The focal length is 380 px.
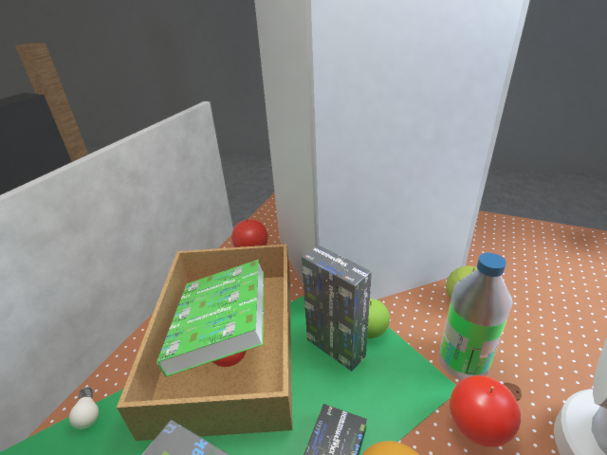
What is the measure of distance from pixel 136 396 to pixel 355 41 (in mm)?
502

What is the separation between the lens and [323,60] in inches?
16.64

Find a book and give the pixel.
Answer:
(215,319)

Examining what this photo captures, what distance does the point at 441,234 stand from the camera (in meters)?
0.638

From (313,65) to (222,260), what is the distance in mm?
400

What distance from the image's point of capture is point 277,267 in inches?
28.12

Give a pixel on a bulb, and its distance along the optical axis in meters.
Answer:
(83,409), 0.488 meters

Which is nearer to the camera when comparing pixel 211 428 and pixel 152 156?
pixel 211 428

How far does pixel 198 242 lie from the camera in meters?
1.131

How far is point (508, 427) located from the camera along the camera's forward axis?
1.385ft

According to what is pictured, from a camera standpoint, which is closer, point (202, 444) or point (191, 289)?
point (202, 444)

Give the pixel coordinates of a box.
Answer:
[337, 305]

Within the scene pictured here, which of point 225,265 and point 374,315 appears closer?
point 374,315

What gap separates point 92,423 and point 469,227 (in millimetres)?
634

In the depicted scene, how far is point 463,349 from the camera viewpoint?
0.503 metres

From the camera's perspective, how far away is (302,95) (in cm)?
46.9

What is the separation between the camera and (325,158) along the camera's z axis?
488 millimetres

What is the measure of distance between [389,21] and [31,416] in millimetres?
925

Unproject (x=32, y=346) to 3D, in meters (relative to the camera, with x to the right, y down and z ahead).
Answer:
(-0.512, 0.225, 0.718)

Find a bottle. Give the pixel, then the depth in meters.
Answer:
[475,319], 0.468 meters

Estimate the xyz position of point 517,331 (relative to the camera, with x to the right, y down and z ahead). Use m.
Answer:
(0.337, 0.164, 0.599)
